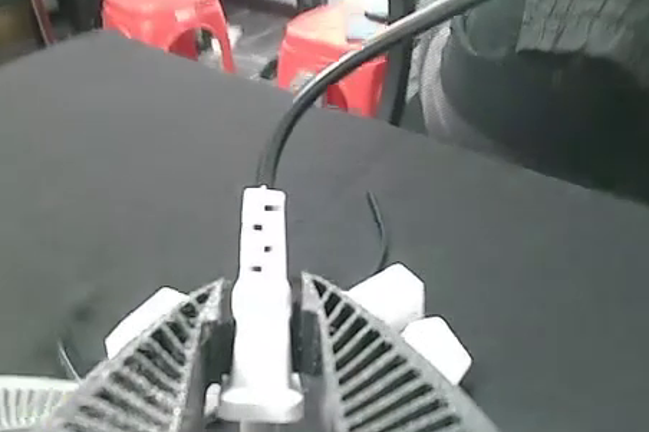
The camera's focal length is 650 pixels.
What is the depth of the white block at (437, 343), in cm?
30.2
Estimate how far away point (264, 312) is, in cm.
12.4
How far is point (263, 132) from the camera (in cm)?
54.3
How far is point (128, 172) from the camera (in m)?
0.503
